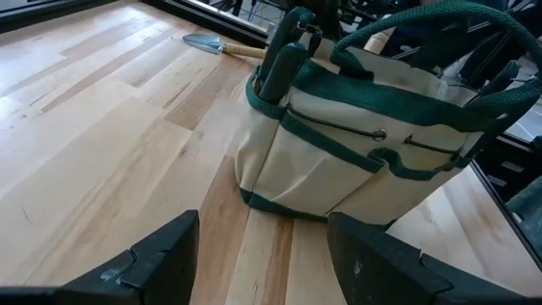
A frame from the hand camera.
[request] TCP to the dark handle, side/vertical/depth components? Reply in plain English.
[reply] Go 2.1 cm right, 5.8 cm up and 12.7 cm forward.
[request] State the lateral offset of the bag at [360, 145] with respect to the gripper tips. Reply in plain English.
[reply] From here, 8.3 cm right.
